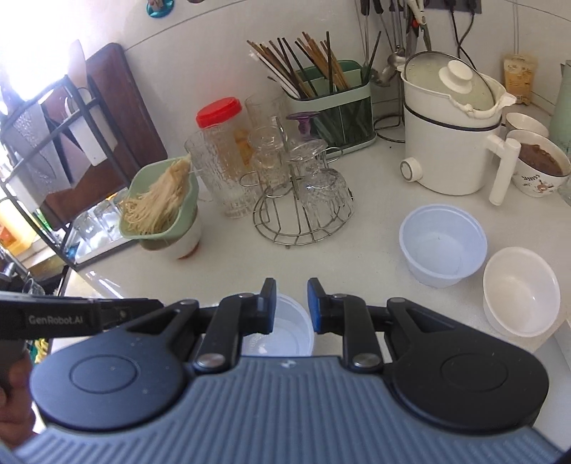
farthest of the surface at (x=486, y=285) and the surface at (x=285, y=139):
The surface at (x=285, y=139)
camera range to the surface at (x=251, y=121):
44.8 cm
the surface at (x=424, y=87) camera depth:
30.6 cm
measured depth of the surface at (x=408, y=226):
31.6 cm
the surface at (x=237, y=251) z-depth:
41.1 cm
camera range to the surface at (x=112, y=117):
38.3 cm
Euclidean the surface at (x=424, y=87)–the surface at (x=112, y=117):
53.4 cm
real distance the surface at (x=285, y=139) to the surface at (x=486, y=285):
33.4 cm
